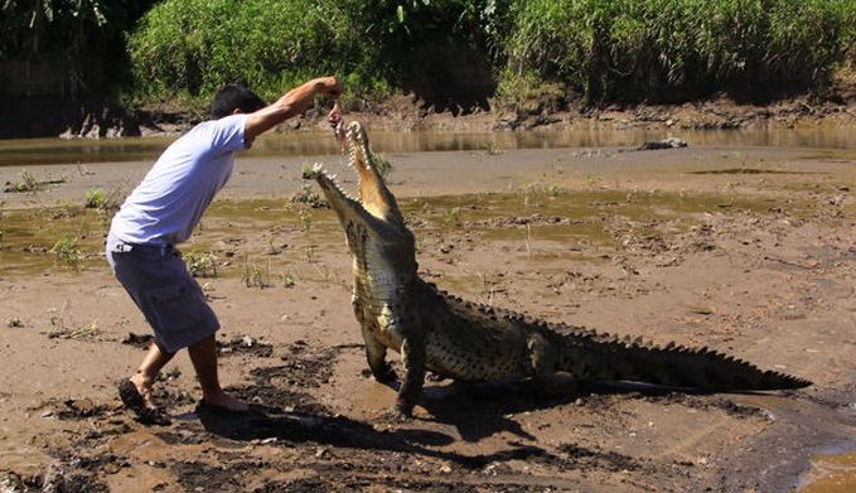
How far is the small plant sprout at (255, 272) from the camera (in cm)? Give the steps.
Edges: (249, 255), (249, 288)
Real size ~ 22.5 cm
Size in the image = 288 - 255 = 33 px
Focal length ~ 1070 px
Depth = focal length * real size / size in the image = 1070 * 22.5 / 33 = 729.5 cm
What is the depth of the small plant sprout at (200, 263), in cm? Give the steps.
Edges: (186, 264), (217, 264)
Real size ~ 22.8 cm
Size in the image = 217 - 186 = 31 px
Depth = focal length * real size / size in the image = 1070 * 22.8 / 31 = 787.0 cm
